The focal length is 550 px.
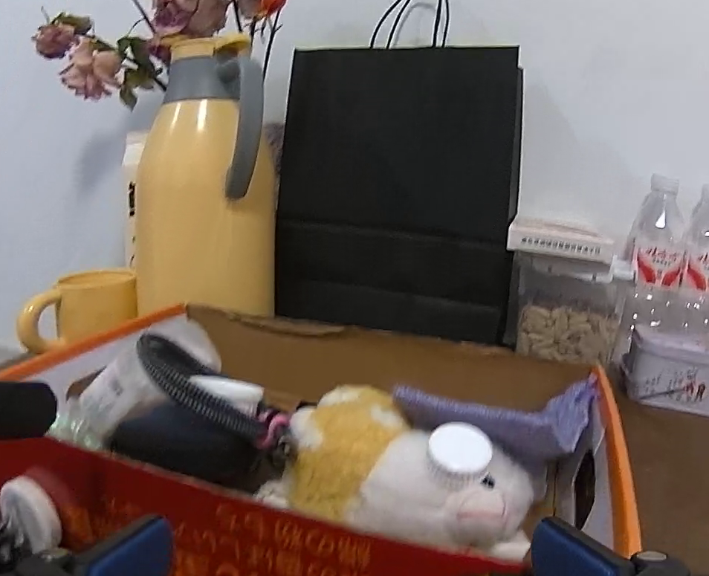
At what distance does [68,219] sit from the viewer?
2.868ft

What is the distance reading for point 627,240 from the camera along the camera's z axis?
582mm

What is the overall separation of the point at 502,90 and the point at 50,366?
1.464ft

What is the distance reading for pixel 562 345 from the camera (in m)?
0.502

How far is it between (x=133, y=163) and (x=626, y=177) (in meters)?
0.554

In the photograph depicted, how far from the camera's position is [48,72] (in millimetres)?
844

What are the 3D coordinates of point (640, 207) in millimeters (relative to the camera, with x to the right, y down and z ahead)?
(324, -104, 572)

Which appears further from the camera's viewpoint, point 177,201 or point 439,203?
point 439,203

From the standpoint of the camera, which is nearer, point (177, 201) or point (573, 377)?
point (573, 377)

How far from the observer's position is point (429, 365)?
381 mm

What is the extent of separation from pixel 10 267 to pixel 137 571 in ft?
3.538

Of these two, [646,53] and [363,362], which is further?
[646,53]

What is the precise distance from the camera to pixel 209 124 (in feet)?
1.550

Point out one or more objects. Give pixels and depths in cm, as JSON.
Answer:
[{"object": "black paper bag", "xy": [398, 188], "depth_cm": 55.9}, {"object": "yellow-white plush toy", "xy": [391, 464], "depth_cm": 23.3}, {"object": "ribbed black hose", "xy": [198, 397], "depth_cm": 24.5}, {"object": "purple cloth", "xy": [487, 423], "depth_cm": 24.3}, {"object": "white cap", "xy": [459, 450], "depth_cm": 22.5}]

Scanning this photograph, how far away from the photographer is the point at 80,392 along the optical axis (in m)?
0.326

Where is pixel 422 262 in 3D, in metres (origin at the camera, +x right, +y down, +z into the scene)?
(0.068, -0.026, 0.556)

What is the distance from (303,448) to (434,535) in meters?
0.071

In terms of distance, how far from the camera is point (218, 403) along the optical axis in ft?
0.810
